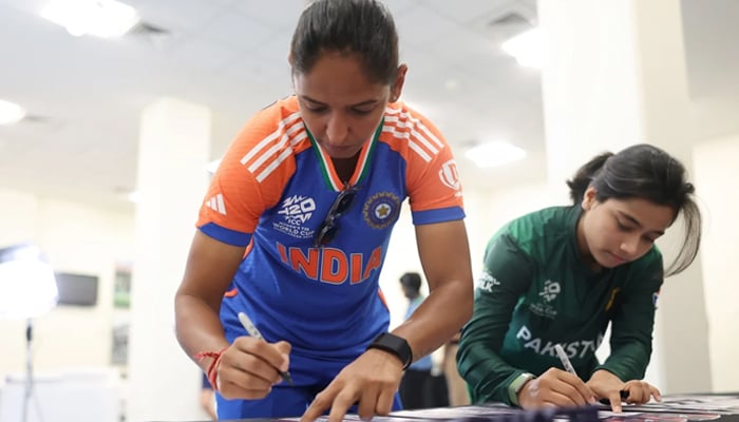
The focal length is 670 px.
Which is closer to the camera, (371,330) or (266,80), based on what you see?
(371,330)

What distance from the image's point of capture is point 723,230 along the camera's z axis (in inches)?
236

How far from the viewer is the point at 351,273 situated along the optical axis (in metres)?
1.15

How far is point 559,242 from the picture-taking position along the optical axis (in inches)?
54.6

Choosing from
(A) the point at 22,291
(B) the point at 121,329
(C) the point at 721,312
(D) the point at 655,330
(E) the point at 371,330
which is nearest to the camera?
(E) the point at 371,330

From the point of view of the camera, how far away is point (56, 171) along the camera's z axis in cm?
682

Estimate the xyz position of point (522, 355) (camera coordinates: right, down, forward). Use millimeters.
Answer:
(316, 298, 1396)

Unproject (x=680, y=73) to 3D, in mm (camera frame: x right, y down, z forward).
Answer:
(1028, -456, 2230)

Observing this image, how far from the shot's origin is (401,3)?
11.5 feet

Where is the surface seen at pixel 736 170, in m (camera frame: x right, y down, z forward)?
(3.27, -0.36, 6.01)

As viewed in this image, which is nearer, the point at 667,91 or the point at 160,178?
the point at 667,91

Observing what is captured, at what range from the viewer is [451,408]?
4.04 ft

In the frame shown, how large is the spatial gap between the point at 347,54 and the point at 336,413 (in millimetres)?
457

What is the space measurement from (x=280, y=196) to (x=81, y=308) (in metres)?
8.10

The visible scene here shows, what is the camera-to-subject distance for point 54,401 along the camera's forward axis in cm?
423

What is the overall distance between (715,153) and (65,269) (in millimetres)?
7271

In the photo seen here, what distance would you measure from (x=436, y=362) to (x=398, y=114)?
697 cm

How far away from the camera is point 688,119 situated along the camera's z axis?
7.29 feet

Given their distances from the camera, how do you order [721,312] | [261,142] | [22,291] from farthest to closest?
[721,312] > [22,291] > [261,142]

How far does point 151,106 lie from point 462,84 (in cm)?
231

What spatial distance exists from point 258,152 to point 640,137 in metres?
1.42

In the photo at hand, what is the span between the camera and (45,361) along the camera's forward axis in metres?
7.89

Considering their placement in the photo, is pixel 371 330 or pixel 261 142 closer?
pixel 261 142
